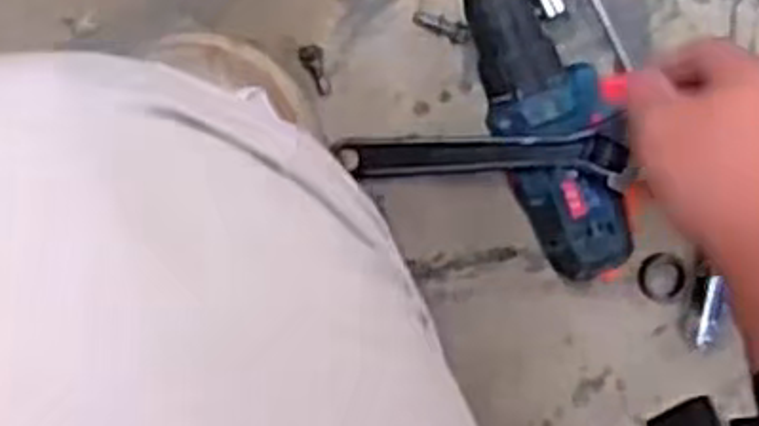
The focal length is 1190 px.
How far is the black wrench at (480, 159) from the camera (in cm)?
67.3
